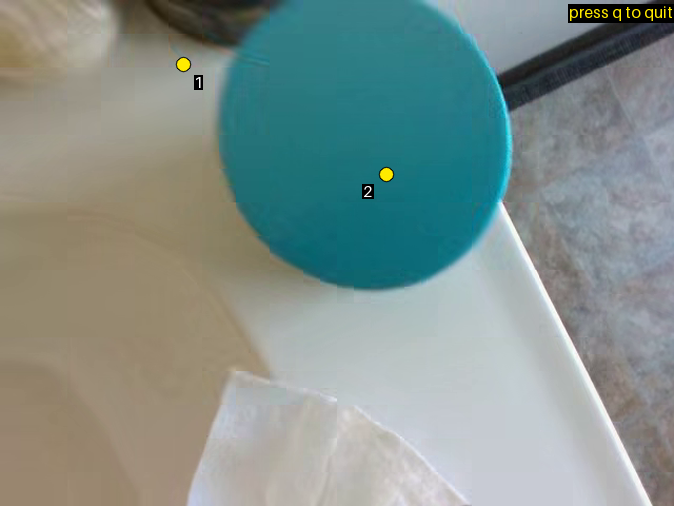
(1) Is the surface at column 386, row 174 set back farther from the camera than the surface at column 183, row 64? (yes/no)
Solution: No.
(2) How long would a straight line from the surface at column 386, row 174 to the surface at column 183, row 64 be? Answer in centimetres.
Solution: About 11.5 cm.
